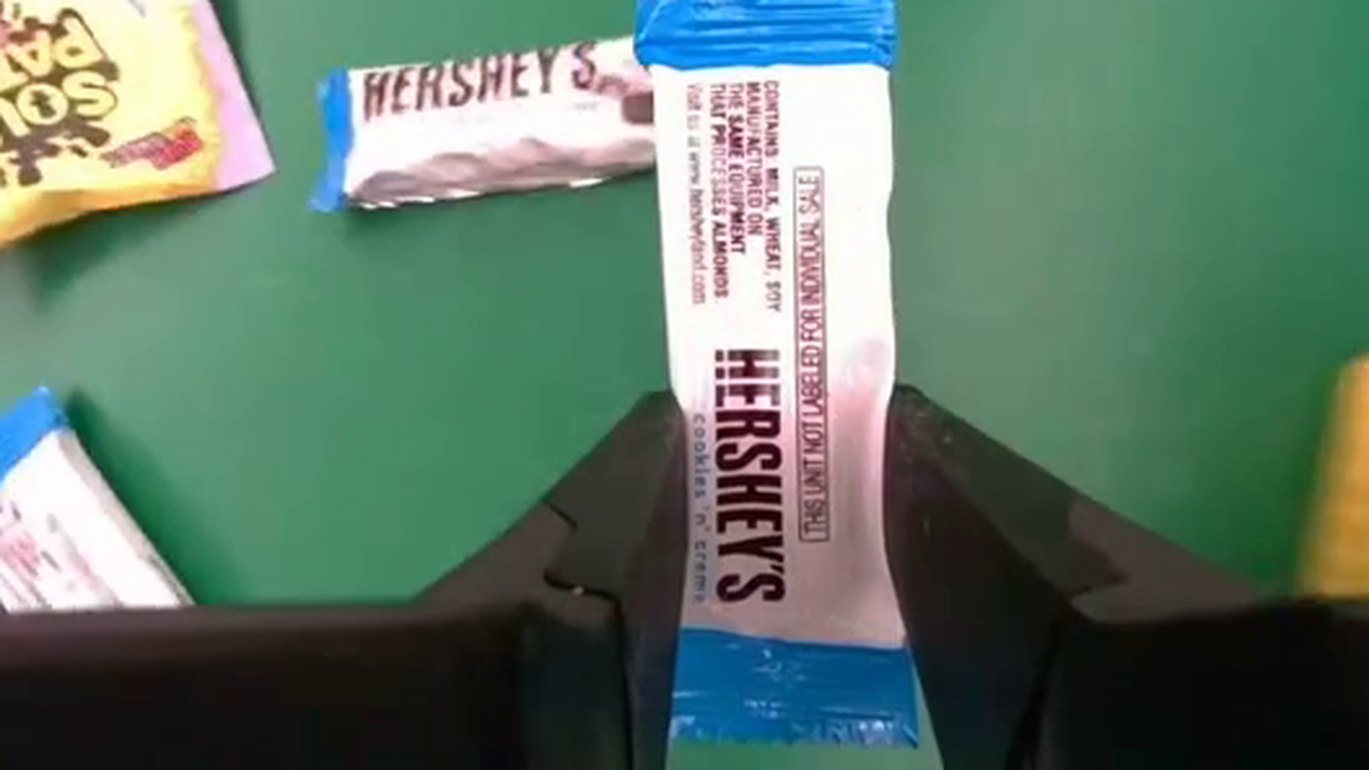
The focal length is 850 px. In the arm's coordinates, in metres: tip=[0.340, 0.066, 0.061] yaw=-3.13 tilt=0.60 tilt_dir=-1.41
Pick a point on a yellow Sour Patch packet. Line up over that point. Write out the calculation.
Yellow Sour Patch packet: pixel (35, 55)
Where the gripper would land: (775, 447)
Gap right in the picture ~ -0.155 m
Gap up in the picture ~ 0.085 m
Picture right, in the arm's axes = (cos(yaw), sin(yaw)) = (cos(-3.13), sin(-3.13)) = (-1.000, -0.012)
Picture up, in the arm's axes = (-sin(yaw), cos(yaw)) = (0.012, -1.000)
Move = gap right * picture right + gap up * picture up = -0.155 * (-1.000, -0.012) + 0.085 * (0.012, -1.000) = (0.156, -0.083) m
New position = tip + move = (0.340, 0.066) + (0.156, -0.083) = (0.496, -0.017) m
Distance to move = sqrt(0.156**2 + (-0.083)**2) = 0.177 m
Already lined up (within 0.02 m)? 0.177 >= 0.02, so no
